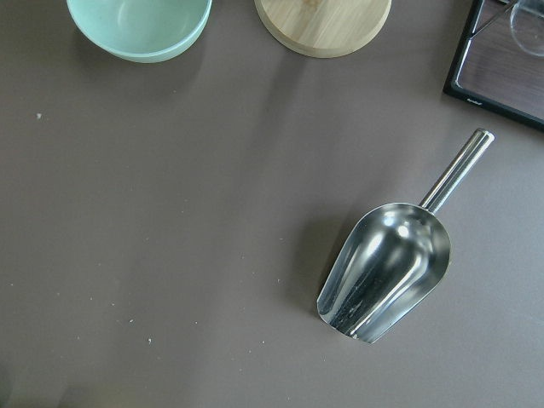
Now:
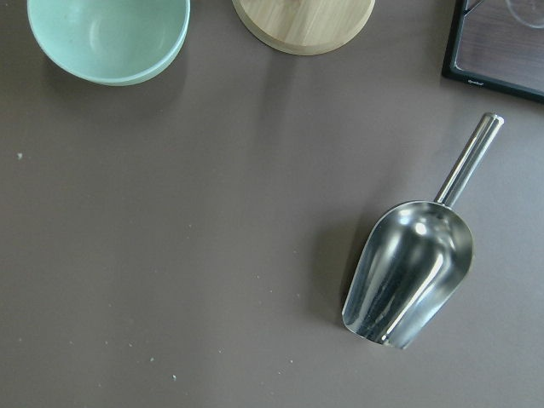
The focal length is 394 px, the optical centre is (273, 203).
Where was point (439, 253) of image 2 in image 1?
[418, 256]
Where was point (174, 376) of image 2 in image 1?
[149, 340]
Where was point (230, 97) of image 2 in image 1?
[240, 87]
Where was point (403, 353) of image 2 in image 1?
[372, 349]
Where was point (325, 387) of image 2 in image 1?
[292, 373]
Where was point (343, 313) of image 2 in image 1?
[317, 301]
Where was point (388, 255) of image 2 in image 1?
[368, 252]
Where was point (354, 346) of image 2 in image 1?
[325, 336]
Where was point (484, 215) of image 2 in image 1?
[468, 228]
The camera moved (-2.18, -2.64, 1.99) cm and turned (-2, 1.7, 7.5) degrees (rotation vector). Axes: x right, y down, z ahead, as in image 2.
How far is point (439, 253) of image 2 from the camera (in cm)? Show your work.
Same point in image 1: (418, 256)
Lens distortion: small
With the camera's turn undone = (418, 256) rotated by (2, -1.7, -7.5) degrees = (409, 223)
Disparity in x = 409 - 439 = -30 px
Pixels from centre = 409 - 273 = 136 px
Depth = (focal length · move right - pixels from centre · move ahead) / disparity = (394 · (-2.18) - 136 · 1.99) / (-30) = (-858.92 - 270.64) / (-30) = -1129.56 / (-30) = 37.7 cm
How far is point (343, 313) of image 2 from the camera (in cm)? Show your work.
Same point in image 1: (317, 301)
Lens distortion: small
With the camera's turn undone = (317, 301) rotated by (2, -1.7, -7.5) degrees = (316, 281)
Disparity in y = 281 - 313 = -32 px
Pixels from centre = 281 - 203 = 78 px
Depth = (focal length · move down - pixels from centre · move ahead) / disparity = (394 · (-2.64) - 78 · 1.99) / (-32) = (-1040.16 - 155.22) / (-32) = -1195.38 / (-32) = 37.4 cm
